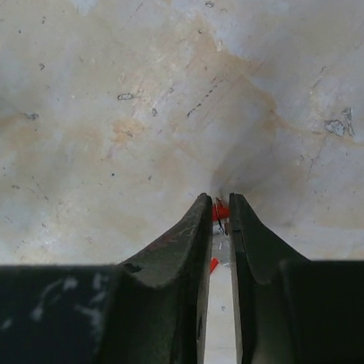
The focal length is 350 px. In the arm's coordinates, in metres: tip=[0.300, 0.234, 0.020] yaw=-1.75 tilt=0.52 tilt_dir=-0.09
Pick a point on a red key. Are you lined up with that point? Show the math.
Red key: pixel (218, 212)
Going straight down, the gripper lands at: (223, 192)
Error right in the image ≈ -0.002 m
Error up in the image ≈ -0.010 m
Image right, in the arm's axes = (cos(yaw), sin(yaw)) = (cos(-1.75), sin(-1.75)) = (-0.178, -0.984)
Image up, in the arm's axes = (-sin(yaw), cos(yaw)) = (0.984, -0.178)
Move = error right × image right + error up × image up = -0.002 × (-0.178, -0.984) + (-0.010) × (0.984, -0.178) = (-0.009, 0.004) m
Goal = tip + move = (0.300, 0.234) + (-0.009, 0.004) = (0.291, 0.238) m
Distance to move = √((-0.009)² + 0.004²) = 0.010 m
Lined up (within 0.02 m)? 0.010 < 0.02, so yes
